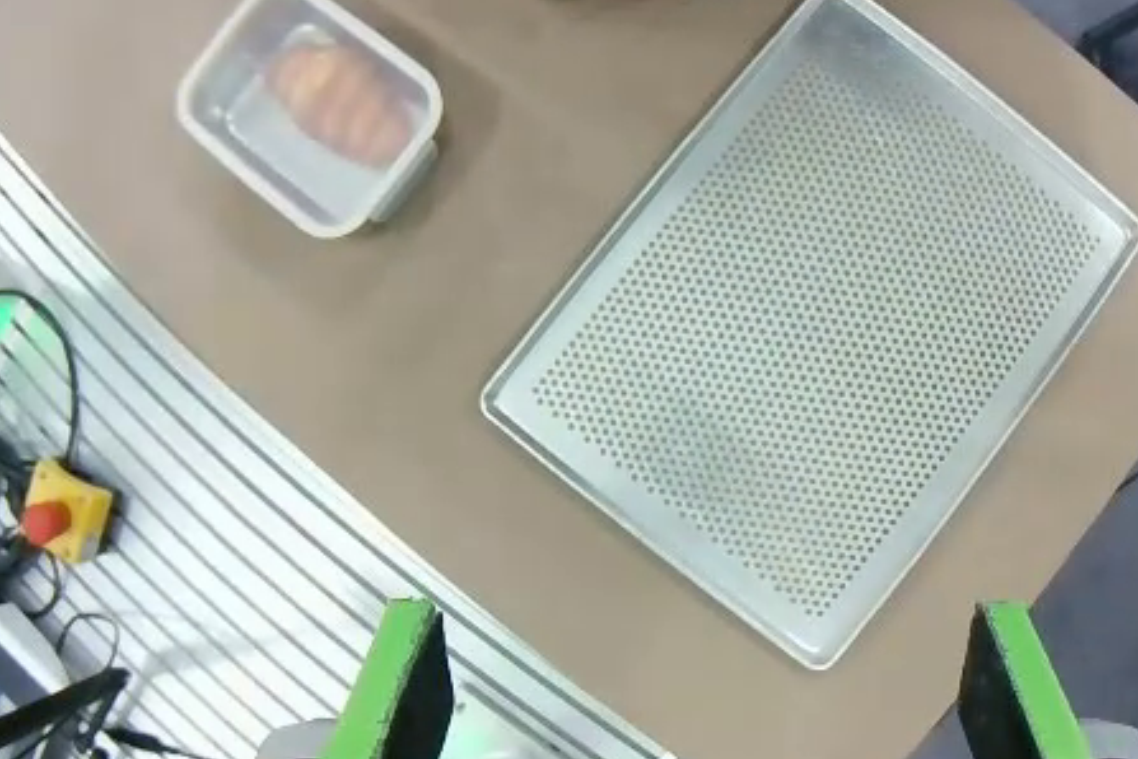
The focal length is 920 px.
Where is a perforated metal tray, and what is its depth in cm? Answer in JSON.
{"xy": [813, 329], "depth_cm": 63.4}
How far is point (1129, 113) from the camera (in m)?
0.647
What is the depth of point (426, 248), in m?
0.634
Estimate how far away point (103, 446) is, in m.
0.757
